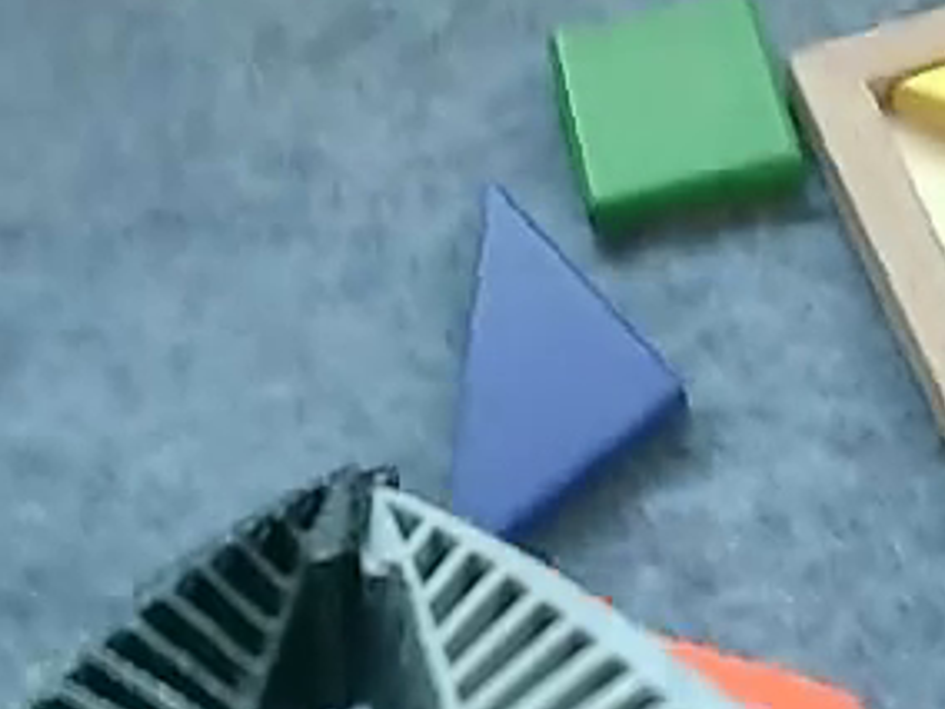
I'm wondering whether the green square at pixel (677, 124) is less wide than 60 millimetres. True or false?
True

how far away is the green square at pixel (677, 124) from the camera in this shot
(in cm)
Around 24.0 centimetres

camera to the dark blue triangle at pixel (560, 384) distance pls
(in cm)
Around 22.7 centimetres

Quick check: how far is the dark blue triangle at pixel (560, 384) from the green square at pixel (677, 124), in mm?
Around 47 millimetres

